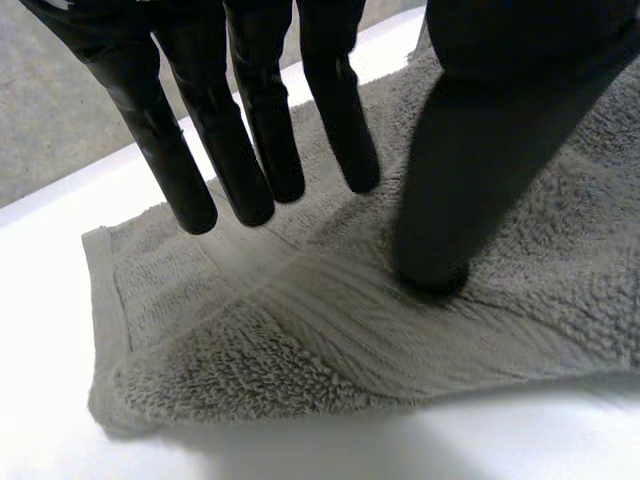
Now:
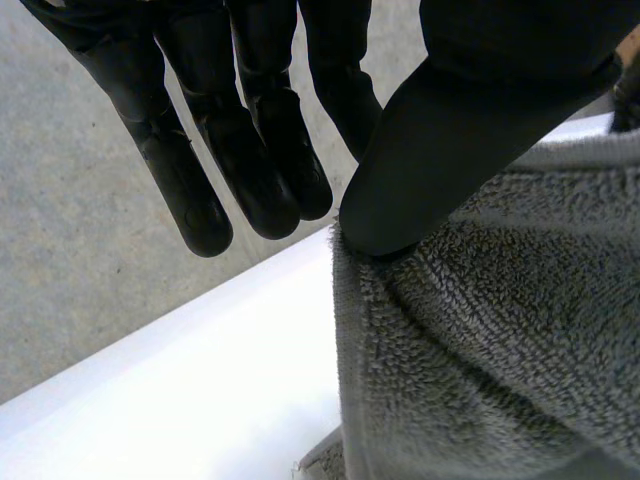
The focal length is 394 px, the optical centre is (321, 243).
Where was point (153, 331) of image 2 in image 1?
[40, 197]
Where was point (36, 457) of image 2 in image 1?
out of view
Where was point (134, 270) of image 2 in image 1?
[7, 131]
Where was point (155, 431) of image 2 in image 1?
[36, 270]
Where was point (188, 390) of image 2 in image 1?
[71, 236]
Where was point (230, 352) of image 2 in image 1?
[116, 203]
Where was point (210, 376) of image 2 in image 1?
[94, 223]
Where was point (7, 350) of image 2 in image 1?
out of view
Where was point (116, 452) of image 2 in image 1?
out of view
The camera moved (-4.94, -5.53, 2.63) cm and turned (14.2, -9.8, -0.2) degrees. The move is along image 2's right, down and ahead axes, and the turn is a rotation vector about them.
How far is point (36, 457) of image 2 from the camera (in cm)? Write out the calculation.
In image 1: out of view, so can't triangulate
Estimated depth ≈ 38.8 cm
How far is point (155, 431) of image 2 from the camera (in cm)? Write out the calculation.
In image 1: (36, 270)
Lens distortion: small
With the camera's turn undone = (36, 270) rotated by (-14.2, 9.8, 0.2) degrees = (118, 363)
Parallax in y = 363 - 431 = -68 px
Pixels from centre = 363 - 243 = 120 px
Depth = (focal length * move down - pixels from centre * move ahead) / parallax = (394 * (-5.53) - 120 * 2.63) / (-68) = (-2178.82 - 315.6) / (-68) = -2494.42 / (-68) = 36.7 cm
